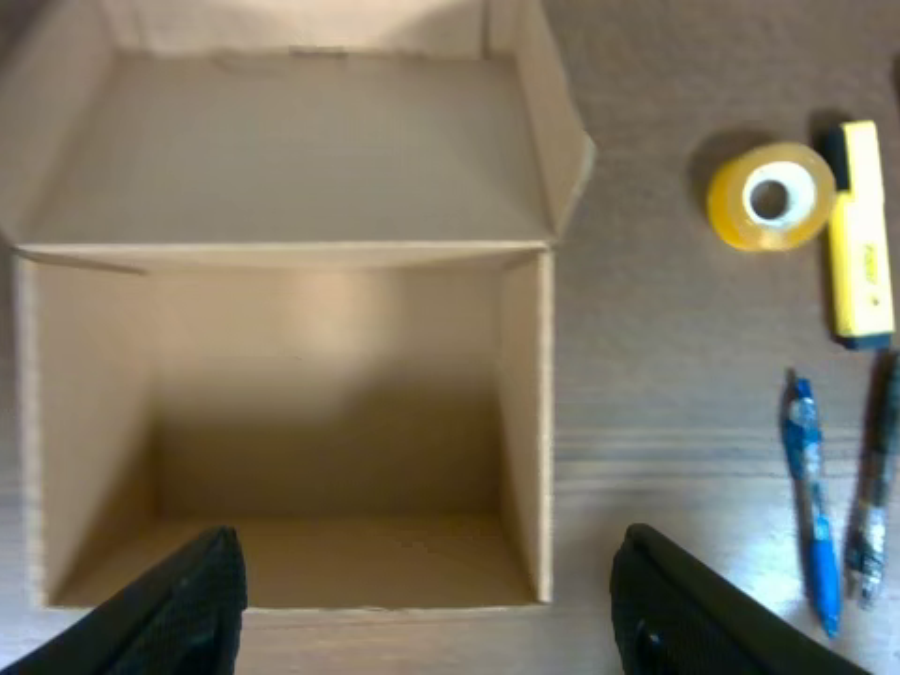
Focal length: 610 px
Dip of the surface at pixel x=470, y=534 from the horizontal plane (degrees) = 90
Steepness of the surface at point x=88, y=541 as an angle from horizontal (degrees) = 89
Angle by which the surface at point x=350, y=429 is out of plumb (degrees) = 89
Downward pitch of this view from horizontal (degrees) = 86
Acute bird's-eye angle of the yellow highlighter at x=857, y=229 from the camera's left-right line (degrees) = 84
